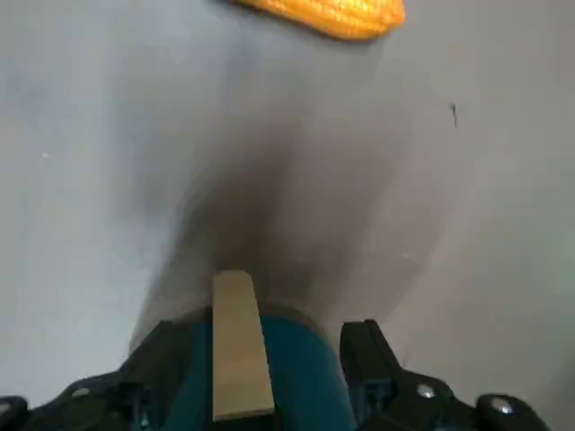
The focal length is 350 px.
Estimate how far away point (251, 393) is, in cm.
20.5
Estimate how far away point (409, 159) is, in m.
0.296
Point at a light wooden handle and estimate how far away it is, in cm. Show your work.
Location: (238, 346)
Endpoints: (212, 345), (264, 345)
Size in the image = 264 - 212 = 52 px
Real size ≈ 3.5 cm
Distance = focal length * real size / size in the image = 350 * 3.5 / 52 = 23.6 cm
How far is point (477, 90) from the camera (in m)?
0.280
